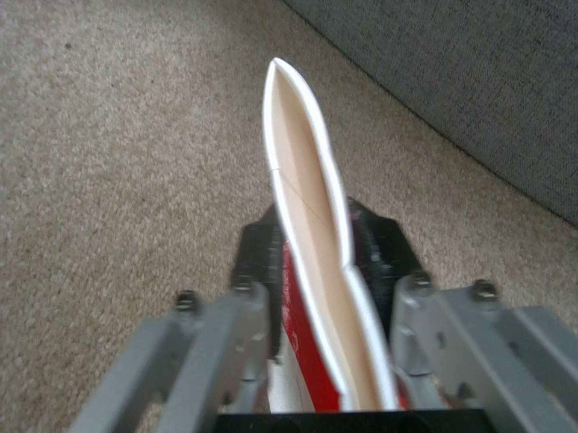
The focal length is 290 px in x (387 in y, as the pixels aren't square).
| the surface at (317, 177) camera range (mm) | 119 |
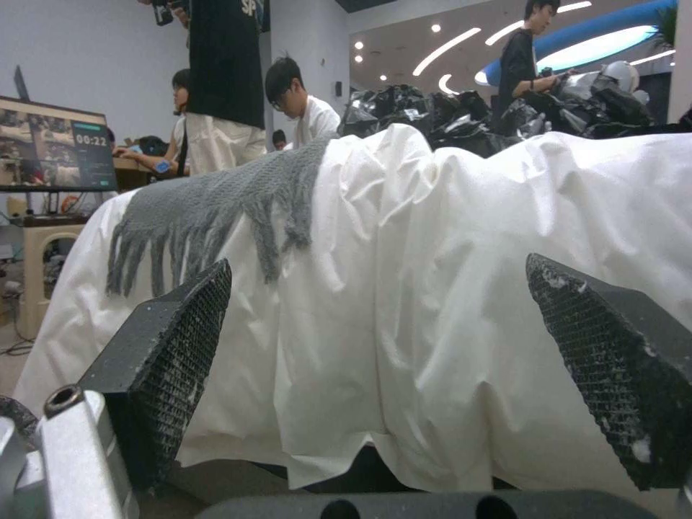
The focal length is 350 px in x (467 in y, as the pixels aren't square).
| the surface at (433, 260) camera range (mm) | 304 |
